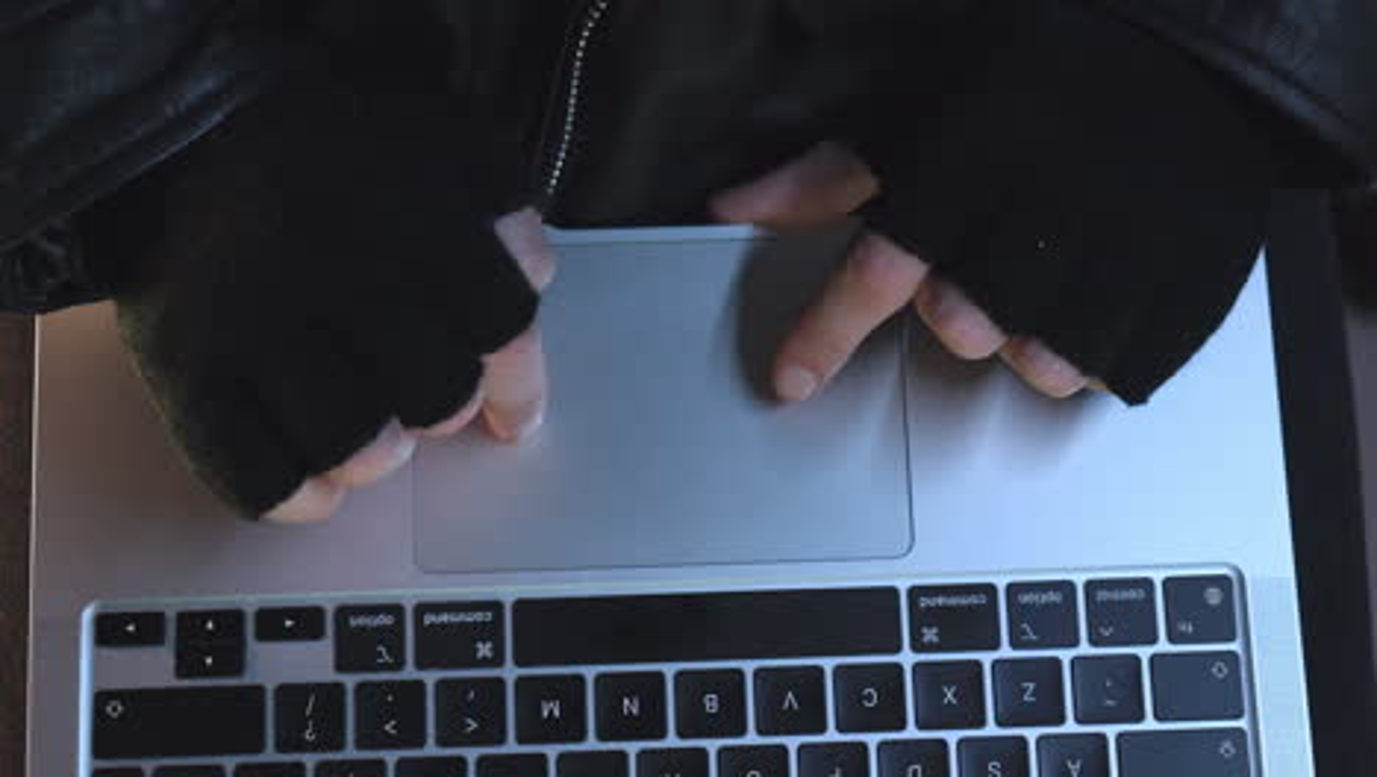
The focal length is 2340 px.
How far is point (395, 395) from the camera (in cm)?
53.5
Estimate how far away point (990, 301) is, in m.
0.54
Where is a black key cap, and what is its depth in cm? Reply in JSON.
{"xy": [707, 628], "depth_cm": 55.6}
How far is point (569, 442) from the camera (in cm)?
56.6
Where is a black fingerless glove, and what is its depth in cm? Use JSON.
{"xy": [313, 281], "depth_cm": 52.2}
